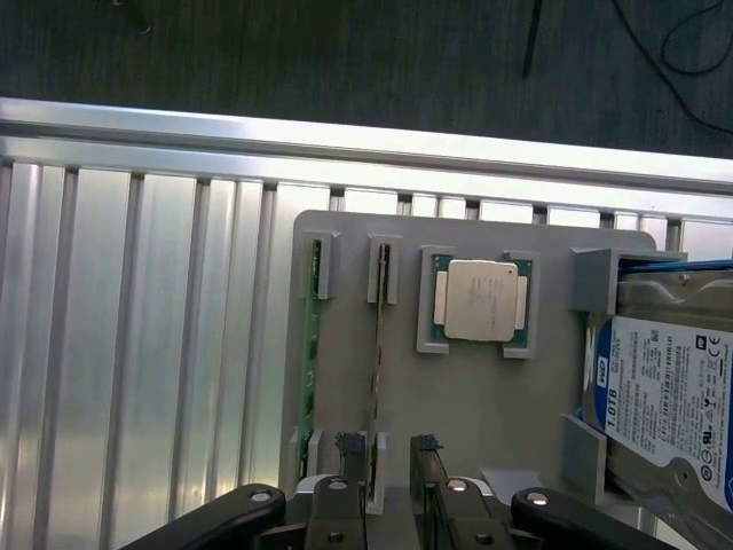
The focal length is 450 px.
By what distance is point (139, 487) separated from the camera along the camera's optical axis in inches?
10.43

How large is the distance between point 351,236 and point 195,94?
103.8cm

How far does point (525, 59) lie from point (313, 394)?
3.743 feet

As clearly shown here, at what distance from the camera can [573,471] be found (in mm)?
245

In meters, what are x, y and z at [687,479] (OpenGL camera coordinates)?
(0.121, -0.075, -0.167)

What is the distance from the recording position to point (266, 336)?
0.865 feet

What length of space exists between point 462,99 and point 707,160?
93.8cm

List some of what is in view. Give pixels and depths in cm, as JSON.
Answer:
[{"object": "grey parts holder", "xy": [481, 401], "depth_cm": 25.6}, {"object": "hard drive", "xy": [669, 397], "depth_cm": 18.0}, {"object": "ribbed aluminium table", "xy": [139, 344], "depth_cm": 26.5}, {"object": "square silver processor", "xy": [481, 300], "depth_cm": 24.3}]

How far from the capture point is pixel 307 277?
0.24m

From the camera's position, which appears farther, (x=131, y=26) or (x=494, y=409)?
(x=131, y=26)

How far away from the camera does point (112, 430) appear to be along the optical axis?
26.5 cm

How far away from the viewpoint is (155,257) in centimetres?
26.6

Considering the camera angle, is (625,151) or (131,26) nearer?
(625,151)

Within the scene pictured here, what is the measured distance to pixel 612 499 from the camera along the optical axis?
0.22m

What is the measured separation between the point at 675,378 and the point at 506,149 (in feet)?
0.50

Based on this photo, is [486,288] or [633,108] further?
[633,108]

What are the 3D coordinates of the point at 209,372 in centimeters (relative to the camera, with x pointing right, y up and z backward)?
(-9.2, -5.5, -26.5)

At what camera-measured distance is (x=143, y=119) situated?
265 millimetres
